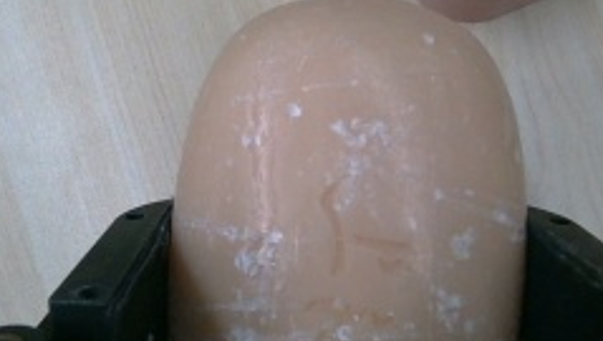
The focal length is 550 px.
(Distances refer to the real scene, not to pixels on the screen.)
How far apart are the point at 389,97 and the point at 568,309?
0.04 metres

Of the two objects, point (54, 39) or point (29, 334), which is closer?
point (29, 334)

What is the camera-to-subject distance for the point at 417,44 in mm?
80

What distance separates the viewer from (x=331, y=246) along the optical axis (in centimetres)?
7.2

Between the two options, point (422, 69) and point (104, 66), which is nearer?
point (422, 69)

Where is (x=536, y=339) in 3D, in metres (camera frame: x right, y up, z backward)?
(0.035, -0.026, -0.083)

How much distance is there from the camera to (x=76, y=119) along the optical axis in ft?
0.54

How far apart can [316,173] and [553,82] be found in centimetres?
12.1

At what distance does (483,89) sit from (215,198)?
0.04 meters

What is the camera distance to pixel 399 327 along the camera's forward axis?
71mm

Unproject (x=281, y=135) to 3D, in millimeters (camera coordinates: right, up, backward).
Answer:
(-3, 5, -75)

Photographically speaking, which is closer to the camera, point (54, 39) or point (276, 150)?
point (276, 150)

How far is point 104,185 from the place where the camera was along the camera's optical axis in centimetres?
16.2

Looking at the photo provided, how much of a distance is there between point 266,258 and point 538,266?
0.04 meters

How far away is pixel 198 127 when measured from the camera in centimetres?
8.2

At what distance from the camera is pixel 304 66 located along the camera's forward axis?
77 millimetres

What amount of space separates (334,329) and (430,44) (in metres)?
0.04

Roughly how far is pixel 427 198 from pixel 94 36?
0.431 feet

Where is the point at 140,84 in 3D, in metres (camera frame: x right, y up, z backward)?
(-0.049, 0.026, -0.166)

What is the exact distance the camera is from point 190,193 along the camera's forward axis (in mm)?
80

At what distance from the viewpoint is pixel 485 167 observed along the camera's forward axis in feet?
0.26
